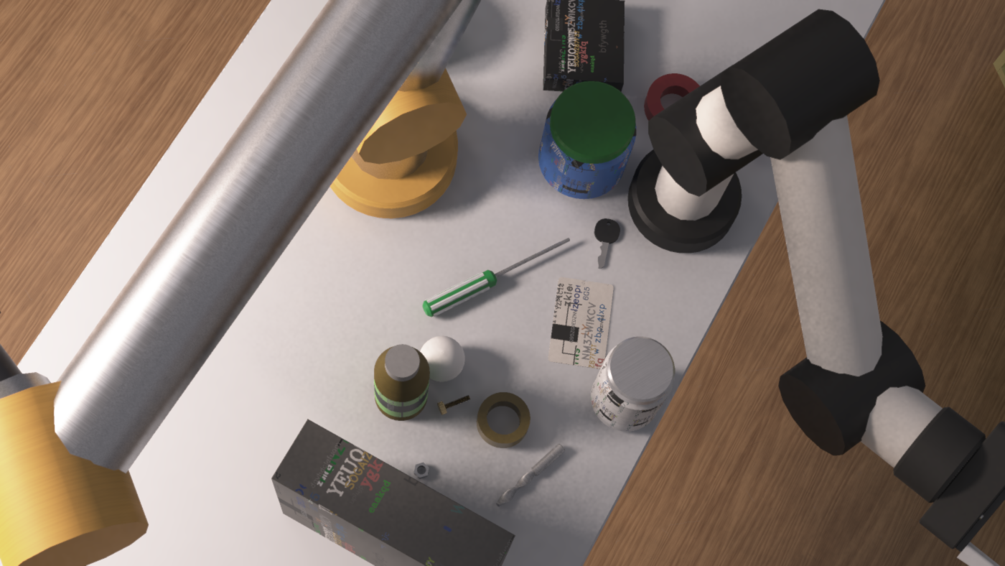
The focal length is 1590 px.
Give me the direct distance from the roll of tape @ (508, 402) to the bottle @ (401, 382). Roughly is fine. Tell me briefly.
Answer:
Close to 13 cm.
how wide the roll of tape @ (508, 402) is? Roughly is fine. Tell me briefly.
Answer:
Looks like 5 cm.
